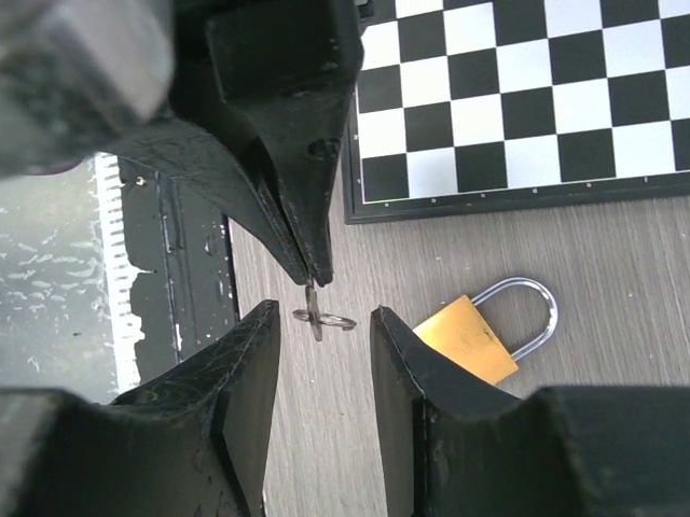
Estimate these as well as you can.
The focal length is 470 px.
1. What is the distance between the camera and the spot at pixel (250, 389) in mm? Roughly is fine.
92 millimeters
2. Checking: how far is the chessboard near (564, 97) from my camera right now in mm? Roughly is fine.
333 millimeters
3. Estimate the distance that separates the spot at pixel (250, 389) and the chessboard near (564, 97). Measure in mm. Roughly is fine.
329 millimeters
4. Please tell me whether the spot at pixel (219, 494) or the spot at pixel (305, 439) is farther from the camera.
the spot at pixel (305, 439)
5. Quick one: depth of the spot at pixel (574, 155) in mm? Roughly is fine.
330 millimeters
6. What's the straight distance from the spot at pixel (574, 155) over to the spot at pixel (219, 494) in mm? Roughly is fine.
334 millimeters
